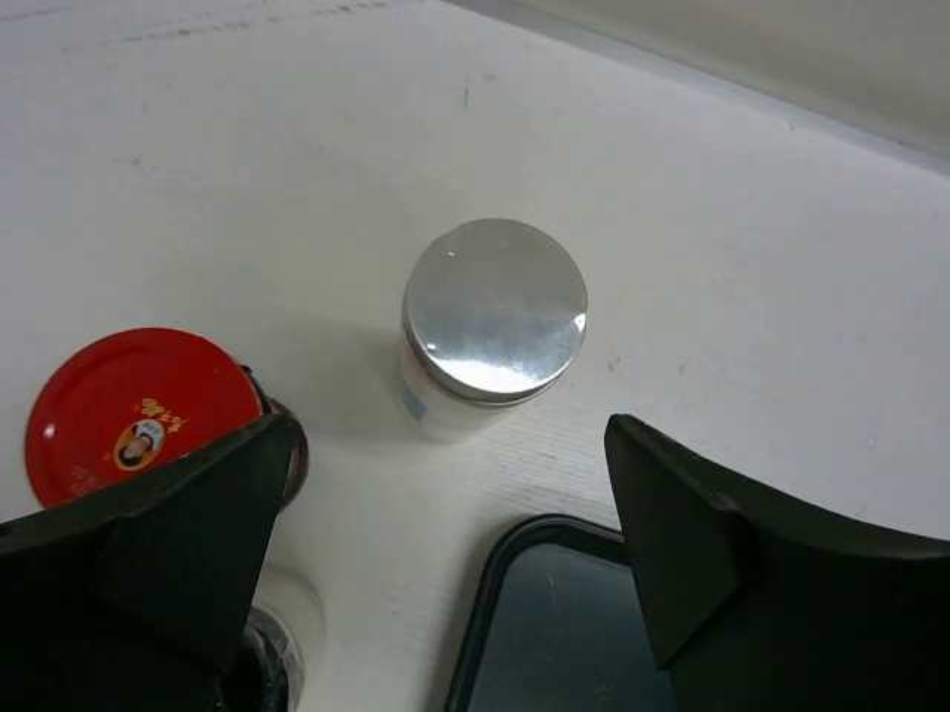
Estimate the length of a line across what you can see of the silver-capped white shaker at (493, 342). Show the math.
Physical size ~ 5.6 cm
Edges: (432, 243), (529, 399)
Size in the image = sqrt((529 - 432)**2 + (399 - 243)**2) = 184 px
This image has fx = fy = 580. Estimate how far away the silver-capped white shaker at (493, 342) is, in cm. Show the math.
Distance = focal length * physical size / size in the image = 580 * 5.6 / 184 = 17.7 cm
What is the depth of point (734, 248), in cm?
36.8
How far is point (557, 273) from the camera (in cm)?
18.1
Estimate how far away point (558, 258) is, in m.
0.183
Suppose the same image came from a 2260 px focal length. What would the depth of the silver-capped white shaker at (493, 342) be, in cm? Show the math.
Distance = focal length * physical size / size in the image = 2260 * 5.6 / 184 = 68.8 cm
